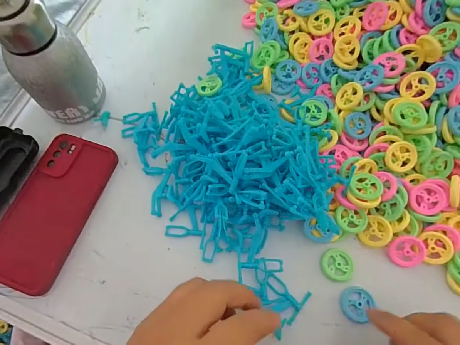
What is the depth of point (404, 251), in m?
0.27
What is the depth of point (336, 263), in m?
0.28
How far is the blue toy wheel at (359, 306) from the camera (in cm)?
26.8
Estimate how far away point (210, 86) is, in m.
0.34
